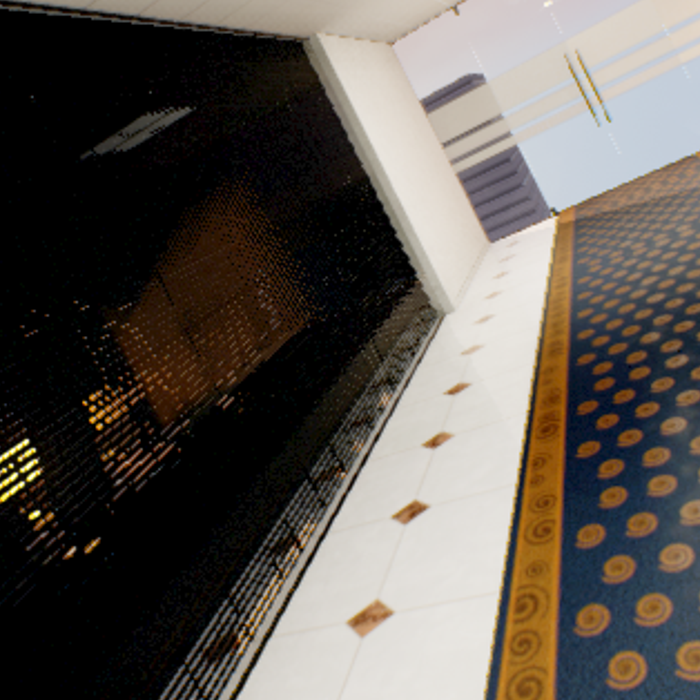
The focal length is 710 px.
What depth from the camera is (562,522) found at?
2952 mm

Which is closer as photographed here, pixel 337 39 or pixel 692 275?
pixel 692 275

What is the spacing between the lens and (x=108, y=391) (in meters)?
2.87

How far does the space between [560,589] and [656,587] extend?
0.31m

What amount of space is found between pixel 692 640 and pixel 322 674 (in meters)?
1.26

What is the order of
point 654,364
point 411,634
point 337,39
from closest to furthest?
1. point 411,634
2. point 654,364
3. point 337,39

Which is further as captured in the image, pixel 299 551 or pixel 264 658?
pixel 299 551

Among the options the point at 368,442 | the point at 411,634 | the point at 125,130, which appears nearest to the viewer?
the point at 411,634

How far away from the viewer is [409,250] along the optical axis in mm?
7039

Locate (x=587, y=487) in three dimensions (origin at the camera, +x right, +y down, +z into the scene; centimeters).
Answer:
(94, 53, 311)

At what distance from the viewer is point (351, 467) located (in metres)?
4.52

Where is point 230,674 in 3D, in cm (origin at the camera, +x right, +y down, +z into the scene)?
(-50, 128, 301)

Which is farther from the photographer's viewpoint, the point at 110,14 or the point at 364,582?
the point at 110,14

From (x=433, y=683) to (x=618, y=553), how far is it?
762 mm

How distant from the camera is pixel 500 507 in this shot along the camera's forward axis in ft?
10.8

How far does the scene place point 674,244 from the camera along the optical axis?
5723mm

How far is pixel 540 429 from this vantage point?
3798 mm

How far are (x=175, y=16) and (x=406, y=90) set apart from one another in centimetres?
530

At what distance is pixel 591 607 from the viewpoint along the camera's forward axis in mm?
2452

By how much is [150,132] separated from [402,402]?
2602mm

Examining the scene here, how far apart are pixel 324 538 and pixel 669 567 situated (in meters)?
1.78

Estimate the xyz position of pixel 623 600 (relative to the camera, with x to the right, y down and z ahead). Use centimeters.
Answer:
(82, 75, 242)

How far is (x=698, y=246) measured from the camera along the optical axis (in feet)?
17.7
